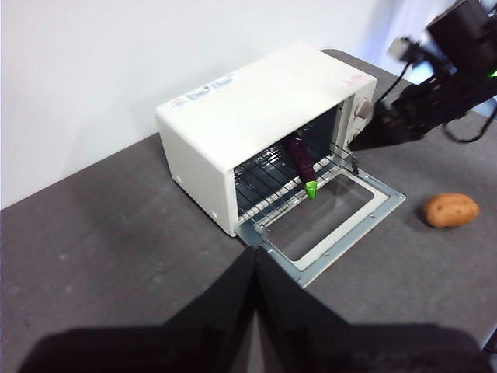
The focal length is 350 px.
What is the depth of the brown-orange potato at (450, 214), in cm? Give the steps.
Actual size ~ 6.3 cm
Edges: (450, 193), (450, 227)
Apparent size = 227 - 193 = 34 px
Distance from the camera = focal length * actual size / apparent size = 350 * 6.3 / 34 = 64.9 cm
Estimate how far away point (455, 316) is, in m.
0.56
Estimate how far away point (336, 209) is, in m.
0.71
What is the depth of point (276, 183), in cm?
72.1
